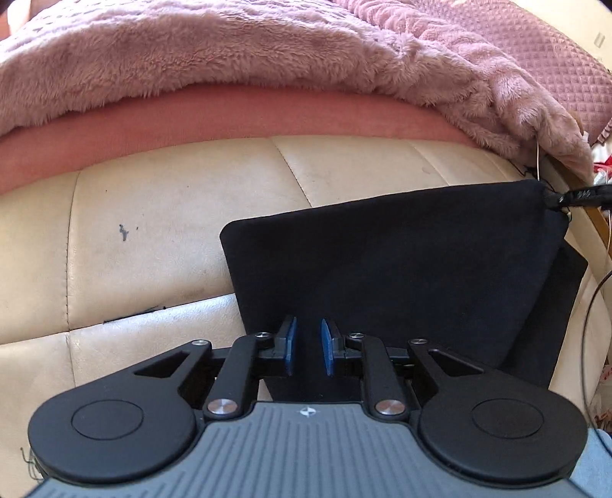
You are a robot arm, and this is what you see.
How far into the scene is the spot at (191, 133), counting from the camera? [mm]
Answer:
246 millimeters or so.
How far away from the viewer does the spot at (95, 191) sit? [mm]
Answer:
That's 188 millimeters.
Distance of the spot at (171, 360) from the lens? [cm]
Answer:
The spot at (171, 360) sits about 8.1 centimeters away.
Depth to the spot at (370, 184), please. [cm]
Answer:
Depth: 26.8 centimeters.
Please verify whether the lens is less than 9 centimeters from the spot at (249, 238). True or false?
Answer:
False
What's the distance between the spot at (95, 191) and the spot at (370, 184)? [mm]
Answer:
I'd say 257 millimeters.
